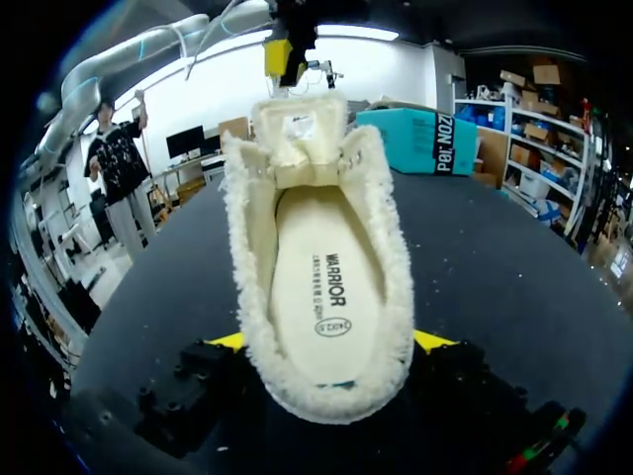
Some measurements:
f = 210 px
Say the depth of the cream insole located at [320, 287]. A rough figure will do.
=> 112 millimetres
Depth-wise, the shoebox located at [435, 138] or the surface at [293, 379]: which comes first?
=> The surface at [293, 379]
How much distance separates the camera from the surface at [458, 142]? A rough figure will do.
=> 367 millimetres
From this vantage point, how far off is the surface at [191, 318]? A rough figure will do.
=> 127 millimetres
